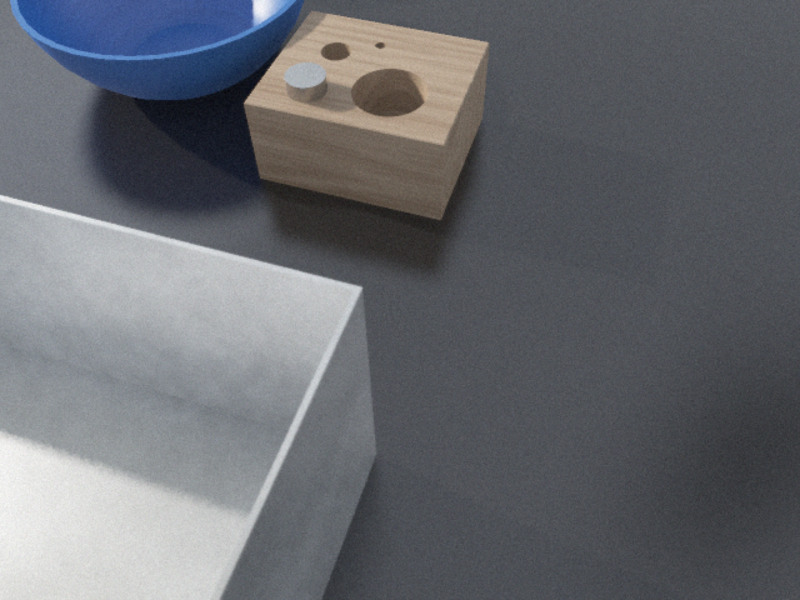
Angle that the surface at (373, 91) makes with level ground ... 90°
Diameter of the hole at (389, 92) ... 3.3 centimeters
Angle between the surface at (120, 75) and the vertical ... 21°
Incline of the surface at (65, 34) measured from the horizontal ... 55°
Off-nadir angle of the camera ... 37°
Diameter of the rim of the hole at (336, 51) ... 1.4 centimeters
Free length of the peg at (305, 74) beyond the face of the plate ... 0.7 centimeters
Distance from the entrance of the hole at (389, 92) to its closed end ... 2.3 centimeters
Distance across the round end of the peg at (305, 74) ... 1.8 centimeters
